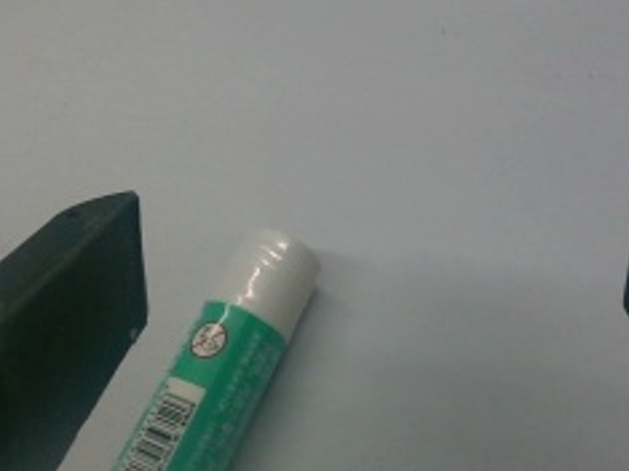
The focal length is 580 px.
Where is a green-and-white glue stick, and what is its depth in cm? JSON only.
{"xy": [175, 458], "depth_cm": 13.2}
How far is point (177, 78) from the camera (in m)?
0.248
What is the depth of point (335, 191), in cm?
20.2
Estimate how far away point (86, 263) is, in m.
0.078
